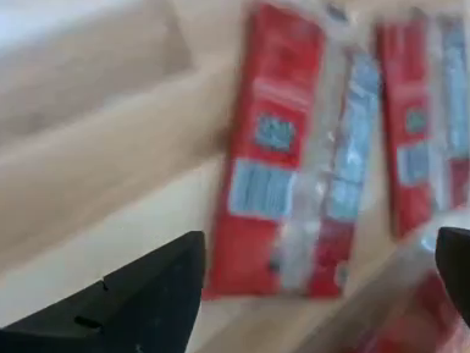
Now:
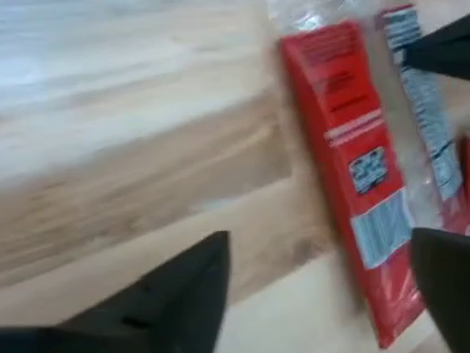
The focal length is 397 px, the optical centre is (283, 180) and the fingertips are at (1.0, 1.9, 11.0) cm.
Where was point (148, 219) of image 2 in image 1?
[52, 114]
